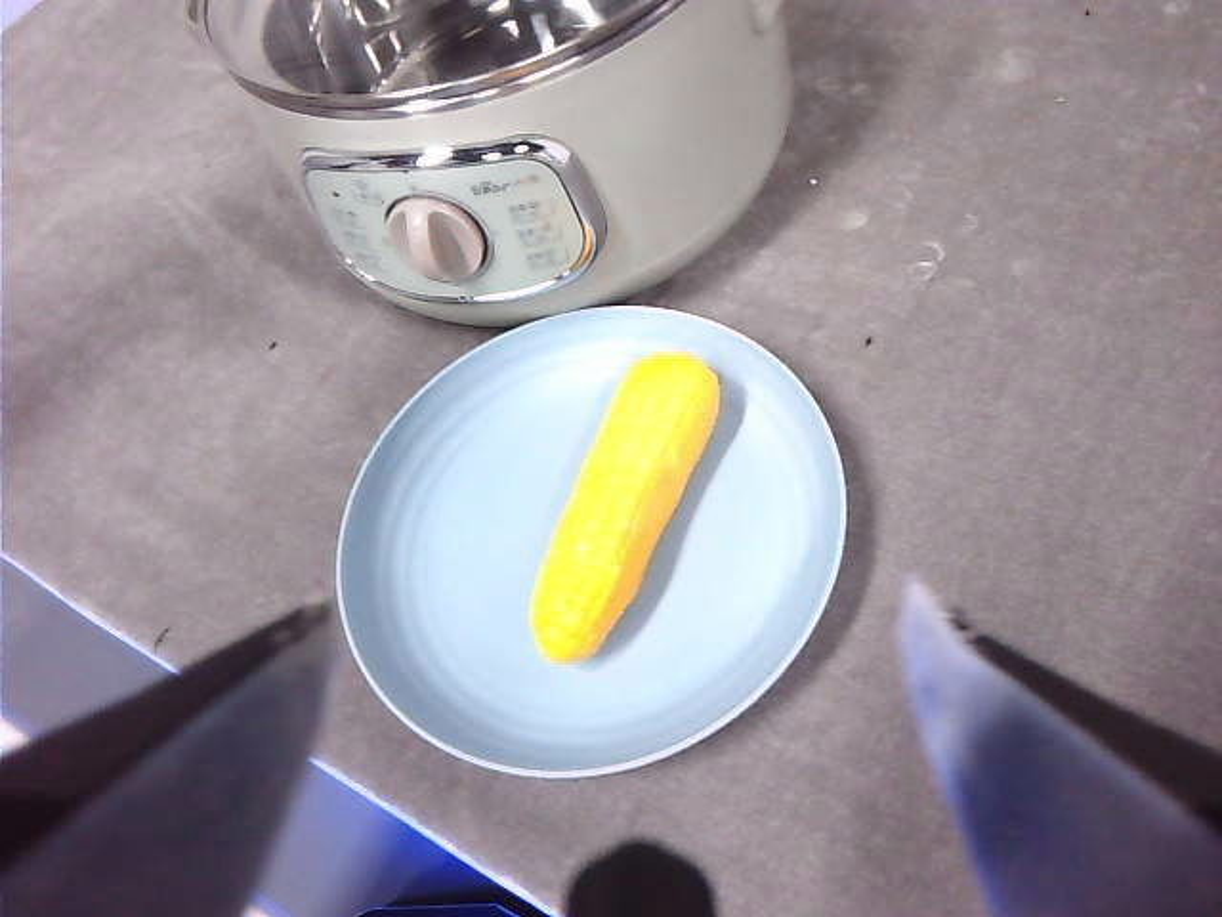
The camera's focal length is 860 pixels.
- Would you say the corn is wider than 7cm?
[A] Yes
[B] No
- [B]
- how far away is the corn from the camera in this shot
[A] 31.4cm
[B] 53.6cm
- [A]
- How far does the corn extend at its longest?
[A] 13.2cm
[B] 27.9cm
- [A]
